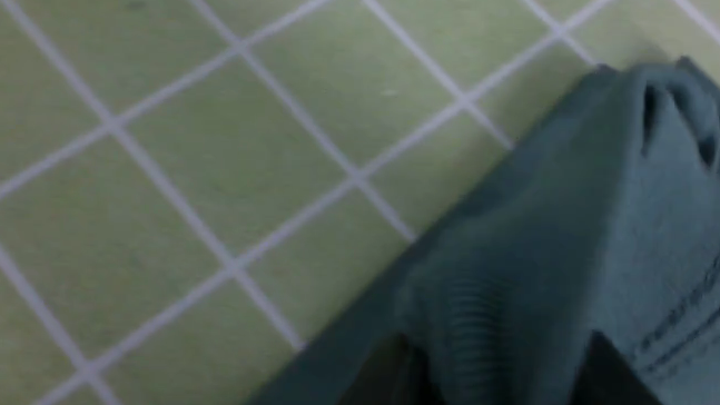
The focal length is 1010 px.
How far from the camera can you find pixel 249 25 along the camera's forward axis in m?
0.284

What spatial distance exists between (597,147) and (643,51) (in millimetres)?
46

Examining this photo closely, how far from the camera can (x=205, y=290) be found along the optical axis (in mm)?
249

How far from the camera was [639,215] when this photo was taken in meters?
0.256

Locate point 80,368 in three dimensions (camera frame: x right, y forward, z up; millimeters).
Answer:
(-63, 239, -37)

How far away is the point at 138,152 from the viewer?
10.40 inches

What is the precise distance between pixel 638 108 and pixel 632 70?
0.017 m

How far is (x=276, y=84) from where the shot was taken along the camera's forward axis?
27.6 cm

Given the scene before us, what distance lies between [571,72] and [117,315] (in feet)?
0.455

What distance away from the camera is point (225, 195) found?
0.856ft

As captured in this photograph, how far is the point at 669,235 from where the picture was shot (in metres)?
0.255

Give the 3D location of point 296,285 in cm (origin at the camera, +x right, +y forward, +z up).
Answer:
(-1.5, 25.1, -2.0)

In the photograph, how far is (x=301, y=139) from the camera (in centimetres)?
26.9

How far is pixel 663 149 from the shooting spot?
0.867 ft

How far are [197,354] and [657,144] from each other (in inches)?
5.09

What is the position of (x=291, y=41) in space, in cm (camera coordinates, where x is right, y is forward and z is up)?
(-1.9, 28.3, 4.5)

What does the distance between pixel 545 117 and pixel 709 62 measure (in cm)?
5.7

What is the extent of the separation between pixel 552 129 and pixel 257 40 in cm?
8.5

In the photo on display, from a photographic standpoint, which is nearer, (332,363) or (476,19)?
(332,363)
